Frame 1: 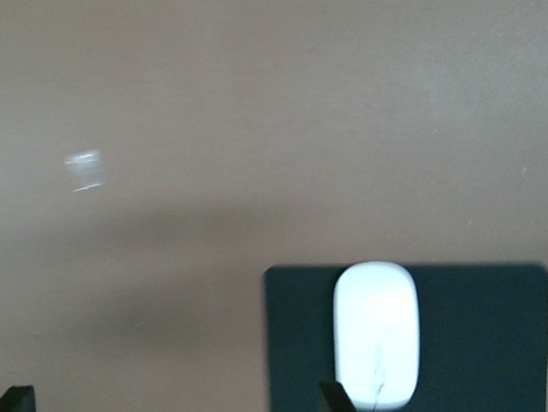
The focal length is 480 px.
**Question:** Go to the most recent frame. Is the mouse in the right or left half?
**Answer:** Right.

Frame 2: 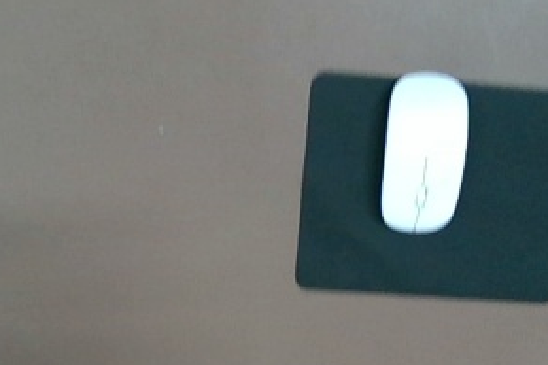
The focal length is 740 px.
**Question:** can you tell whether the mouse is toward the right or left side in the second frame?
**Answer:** Right.

